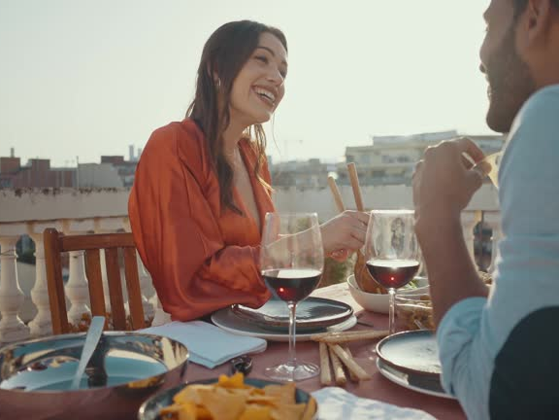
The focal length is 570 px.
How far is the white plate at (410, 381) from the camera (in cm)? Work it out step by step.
Edge pixels: (377, 370), (455, 399)
Actual size ≈ 14.8 cm
Apparent size = √((455 − 377)² + (399 − 370)²) = 83 px
Distance = focal length × actual size / apparent size = 570 × 14.8 / 83 = 101.6 cm
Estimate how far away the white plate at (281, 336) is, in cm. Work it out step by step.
Edge pixels: (210, 320), (355, 326)
Actual size ≈ 35.3 cm
Apparent size = √((355 − 210)² + (326 − 320)²) = 145 px
Distance = focal length × actual size / apparent size = 570 × 35.3 / 145 = 138.8 cm
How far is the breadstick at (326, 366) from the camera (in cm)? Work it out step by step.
Edge pixels: (325, 342), (325, 385)
Actual size ≈ 8.3 cm
Apparent size = 385 − 342 = 43 px
Distance = focal length × actual size / apparent size = 570 × 8.3 / 43 = 110.0 cm
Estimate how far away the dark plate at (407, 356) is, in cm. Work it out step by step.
Edge pixels: (376, 353), (438, 354)
Actual size ≈ 12.9 cm
Apparent size = √((438 − 376)² + (354 − 353)²) = 62 px
Distance = focal length × actual size / apparent size = 570 × 12.9 / 62 = 118.6 cm
